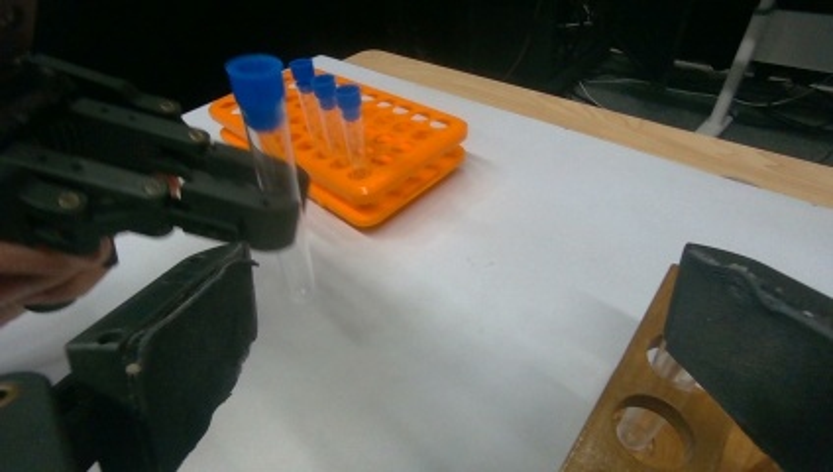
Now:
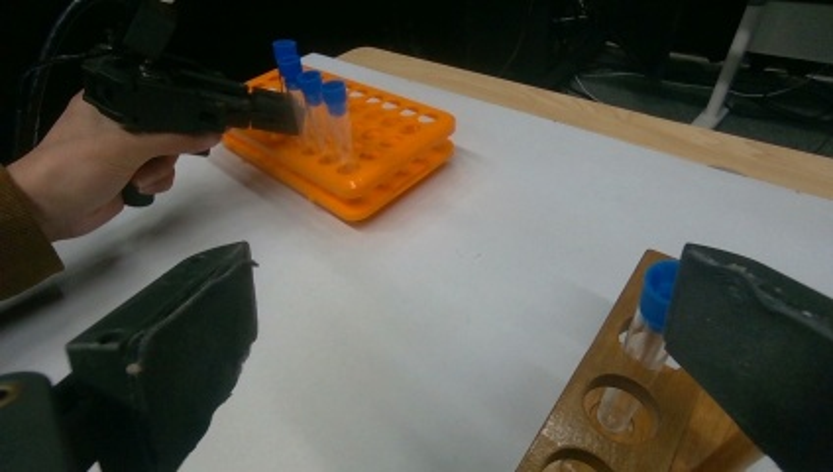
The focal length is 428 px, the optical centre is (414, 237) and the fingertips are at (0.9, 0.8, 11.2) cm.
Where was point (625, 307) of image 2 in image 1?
[652, 324]
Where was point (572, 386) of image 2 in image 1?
[601, 407]
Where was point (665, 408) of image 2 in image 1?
[698, 432]
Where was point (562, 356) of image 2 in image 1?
[579, 370]
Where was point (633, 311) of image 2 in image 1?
[661, 328]
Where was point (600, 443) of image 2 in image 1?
[632, 468]
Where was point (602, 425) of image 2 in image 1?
[623, 444]
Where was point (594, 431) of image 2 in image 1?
[625, 455]
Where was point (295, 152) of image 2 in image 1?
[305, 155]
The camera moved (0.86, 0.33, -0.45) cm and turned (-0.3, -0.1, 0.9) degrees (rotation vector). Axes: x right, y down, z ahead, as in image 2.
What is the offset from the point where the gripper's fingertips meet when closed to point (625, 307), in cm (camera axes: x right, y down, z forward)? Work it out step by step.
Same point in image 1: (652, 324)
Lens distortion: small
Without the rotation = (652, 324) rotated by (0.3, 0.1, -0.9) degrees = (654, 318)
Shift in x = 654 − 625 = 29 px
Pixels from centre = 654 − 414 = 240 px
Depth = (focal length × move right − pixels from centre × move ahead) / shift = (428 × 0.86 − 240 × (-0.45)) / 29 = (368.08 − (-108)) / 29 = 476.08 / 29 = 16.4 cm
Right of the camera = (x − centre x) × depth / focal length = (625 − 414) × 16.4 / 428 = 8.1 cm
Down from the camera = (y − centre y) × depth / focal length = (307 − 237) × 16.4 / 428 = 2.7 cm
Offset = (right, down, depth) − fingertips = (8.1, 2.7, 16.4) − (0.9, 0.8, 11.2) = (7.2, 1.9, 5.2) cm
Between the fingers? no
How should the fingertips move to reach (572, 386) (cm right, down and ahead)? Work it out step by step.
Same point in image 1: (601, 407)
Lens distortion: small
Without the rotation = (601, 407) rotated by (0.3, 0.1, -0.9) degrees = (604, 402)
Shift in x = 604 − 572 = 32 px
Pixels from centre = 604 − 414 = 190 px
Depth = (focal length × move right − pixels from centre × move ahead) / shift = (428 × 0.86 − 190 × (-0.45)) / 32 = (368.08 − (-85.5)) / 32 = 453.58 / 32 = 14.2 cm
Right of the camera = (x − centre x) × depth / focal length = (572 − 414) × 14.2 / 428 = 5.2 cm
Down from the camera = (y − centre y) × depth / focal length = (386 − 237) × 14.2 / 428 = 4.9 cm
Offset = (right, down, depth) − fingertips = (5.2, 4.9, 14.2) − (0.9, 0.8, 11.2) = (4.3, 4.1, 3.0) cm
Between the fingers? no
